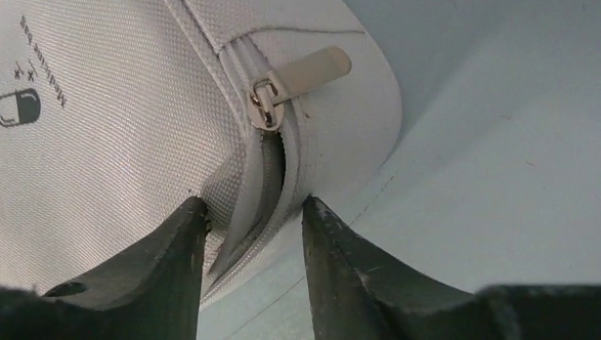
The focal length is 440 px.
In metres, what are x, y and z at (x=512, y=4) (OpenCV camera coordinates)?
(0.076, -0.060, 0.164)

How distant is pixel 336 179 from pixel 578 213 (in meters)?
0.09

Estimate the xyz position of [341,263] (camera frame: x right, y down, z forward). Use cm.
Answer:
(0.8, 1.9, 9.1)

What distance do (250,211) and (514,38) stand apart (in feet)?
0.38

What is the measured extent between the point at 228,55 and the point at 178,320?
2.95 inches

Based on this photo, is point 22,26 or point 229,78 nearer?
point 229,78

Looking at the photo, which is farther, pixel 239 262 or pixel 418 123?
pixel 418 123

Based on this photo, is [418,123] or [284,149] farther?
[418,123]

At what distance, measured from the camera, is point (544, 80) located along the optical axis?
164 mm

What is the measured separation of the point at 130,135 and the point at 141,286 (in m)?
0.10

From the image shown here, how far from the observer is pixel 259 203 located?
0.14 m

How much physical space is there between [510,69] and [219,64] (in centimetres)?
10.8

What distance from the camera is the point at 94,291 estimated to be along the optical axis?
70mm

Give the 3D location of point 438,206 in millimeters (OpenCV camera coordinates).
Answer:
(58, 15, 193)

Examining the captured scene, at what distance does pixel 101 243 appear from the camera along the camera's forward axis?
0.588ft

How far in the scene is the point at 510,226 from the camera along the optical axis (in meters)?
0.18

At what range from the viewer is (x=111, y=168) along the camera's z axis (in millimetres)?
166

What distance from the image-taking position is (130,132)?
0.16 meters

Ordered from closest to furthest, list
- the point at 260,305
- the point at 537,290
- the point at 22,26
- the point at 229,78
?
the point at 537,290, the point at 229,78, the point at 22,26, the point at 260,305

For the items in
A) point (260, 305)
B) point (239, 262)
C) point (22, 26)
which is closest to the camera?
point (239, 262)

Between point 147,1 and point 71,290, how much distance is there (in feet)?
0.33

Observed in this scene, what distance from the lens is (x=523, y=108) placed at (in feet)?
0.55

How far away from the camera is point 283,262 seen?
0.803ft
